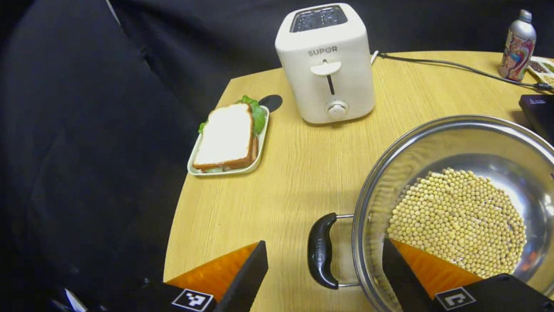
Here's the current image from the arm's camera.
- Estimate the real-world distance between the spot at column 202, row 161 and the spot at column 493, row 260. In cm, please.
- A string stretched from the spot at column 202, row 161 to the spot at column 493, row 260 would measure 40.7 cm.
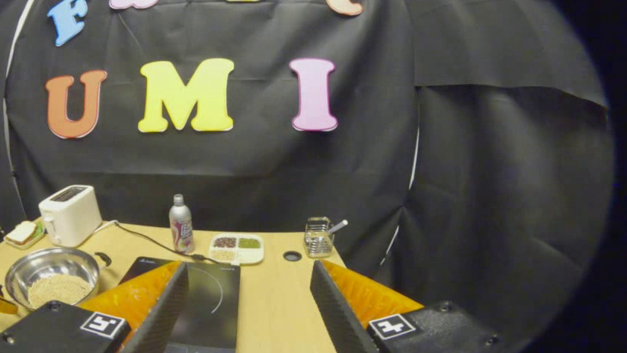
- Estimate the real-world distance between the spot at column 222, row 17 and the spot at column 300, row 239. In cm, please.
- A string stretched from the spot at column 222, row 17 to the spot at column 300, row 239 would measure 92.8 cm.
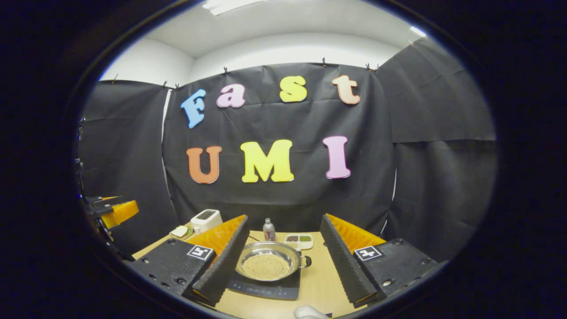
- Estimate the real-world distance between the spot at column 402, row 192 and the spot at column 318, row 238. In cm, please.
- A string stretched from the spot at column 402, row 192 to the spot at column 318, row 238 would measure 62.4 cm.
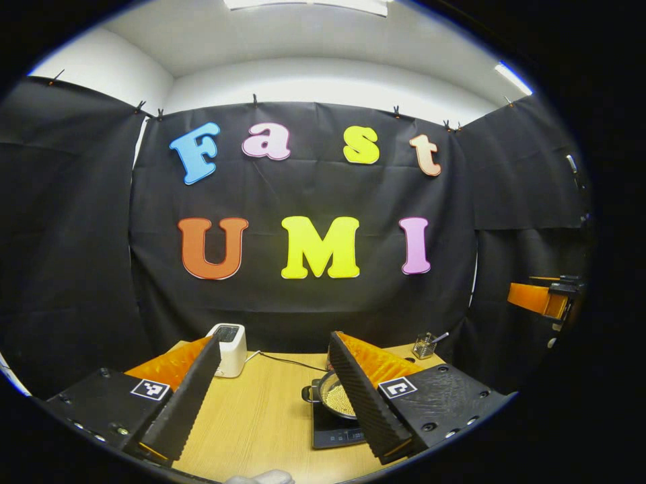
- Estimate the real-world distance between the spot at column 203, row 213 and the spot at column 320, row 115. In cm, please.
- A string stretched from the spot at column 203, row 213 to the spot at column 320, row 115 would measure 57.6 cm.
